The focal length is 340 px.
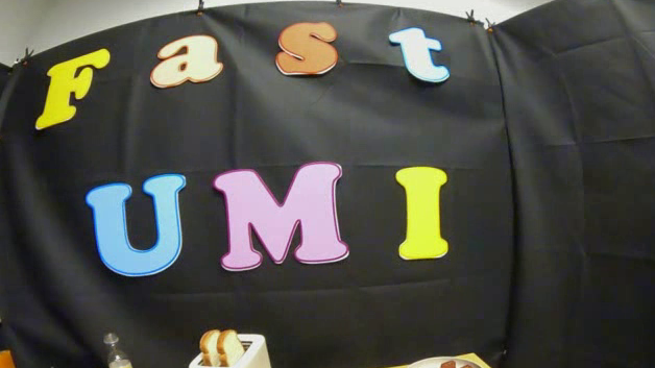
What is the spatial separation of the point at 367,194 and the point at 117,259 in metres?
0.760

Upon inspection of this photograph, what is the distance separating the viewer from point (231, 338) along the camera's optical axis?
0.594 meters

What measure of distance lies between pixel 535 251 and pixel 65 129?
1604 mm

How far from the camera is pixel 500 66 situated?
121.4cm

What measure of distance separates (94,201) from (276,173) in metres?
0.551

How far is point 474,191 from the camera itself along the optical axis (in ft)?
3.451

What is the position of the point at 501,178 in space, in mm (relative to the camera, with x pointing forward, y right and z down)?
(1089, 616, -47)

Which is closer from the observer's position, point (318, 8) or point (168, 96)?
point (168, 96)

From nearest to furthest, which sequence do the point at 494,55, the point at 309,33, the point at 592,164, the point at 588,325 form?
the point at 588,325 → the point at 592,164 → the point at 309,33 → the point at 494,55

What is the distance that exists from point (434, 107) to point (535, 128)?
1.303 ft

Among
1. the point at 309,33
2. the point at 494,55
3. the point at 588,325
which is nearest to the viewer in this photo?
the point at 588,325

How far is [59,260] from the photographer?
716 millimetres

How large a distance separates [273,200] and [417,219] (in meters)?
0.435

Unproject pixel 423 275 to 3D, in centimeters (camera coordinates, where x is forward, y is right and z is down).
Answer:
(95.5, 29.7, 31.0)

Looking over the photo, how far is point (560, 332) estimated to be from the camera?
799 millimetres

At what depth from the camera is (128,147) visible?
0.860 m

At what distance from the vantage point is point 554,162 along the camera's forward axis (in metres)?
0.976

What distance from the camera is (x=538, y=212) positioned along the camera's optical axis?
0.996 metres

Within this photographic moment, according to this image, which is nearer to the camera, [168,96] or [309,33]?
[168,96]

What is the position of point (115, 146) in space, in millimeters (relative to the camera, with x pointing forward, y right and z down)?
(849, -622, -162)

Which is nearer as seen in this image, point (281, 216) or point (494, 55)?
point (281, 216)

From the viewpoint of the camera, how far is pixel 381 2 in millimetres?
1173

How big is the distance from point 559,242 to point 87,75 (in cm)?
170.0
